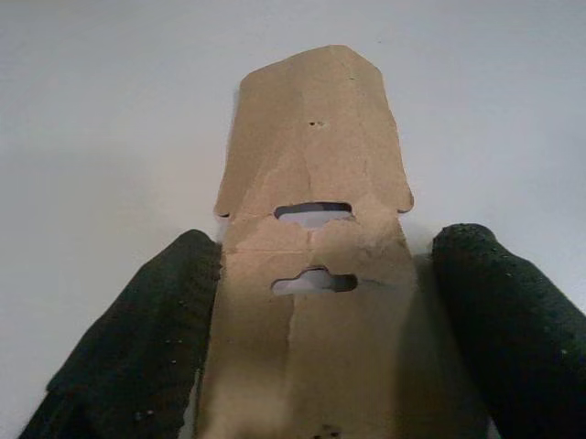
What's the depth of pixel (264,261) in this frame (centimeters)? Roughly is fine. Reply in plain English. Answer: 9 cm, roughly.
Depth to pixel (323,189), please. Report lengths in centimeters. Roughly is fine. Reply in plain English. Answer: I'd estimate 11 cm.
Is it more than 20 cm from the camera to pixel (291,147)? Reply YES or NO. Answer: NO
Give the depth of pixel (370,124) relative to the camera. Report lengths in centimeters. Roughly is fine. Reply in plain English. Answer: Roughly 12 cm from the viewpoint.
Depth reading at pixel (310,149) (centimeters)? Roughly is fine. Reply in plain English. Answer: Pixel (310,149) sits about 11 cm away.
